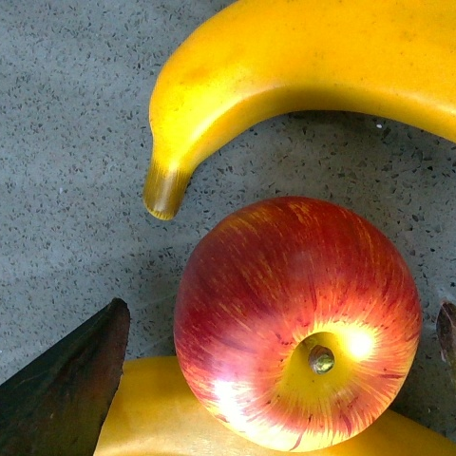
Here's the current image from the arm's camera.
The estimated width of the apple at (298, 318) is 6.9 cm.
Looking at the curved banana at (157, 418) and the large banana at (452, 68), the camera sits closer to the large banana.
